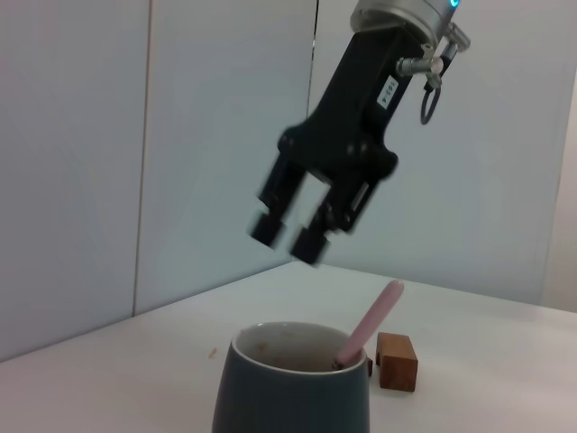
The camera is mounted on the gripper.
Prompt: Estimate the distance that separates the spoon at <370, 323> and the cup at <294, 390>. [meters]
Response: 0.077 meters

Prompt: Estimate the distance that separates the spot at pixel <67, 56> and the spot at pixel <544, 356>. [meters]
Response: 0.549 meters

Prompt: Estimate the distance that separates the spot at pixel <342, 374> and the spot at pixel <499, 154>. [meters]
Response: 0.631 meters

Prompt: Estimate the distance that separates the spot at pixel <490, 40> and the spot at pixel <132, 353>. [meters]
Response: 0.655 meters

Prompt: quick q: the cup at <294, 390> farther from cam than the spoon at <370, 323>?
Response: no

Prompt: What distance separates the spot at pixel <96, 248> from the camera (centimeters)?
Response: 53.5 centimeters

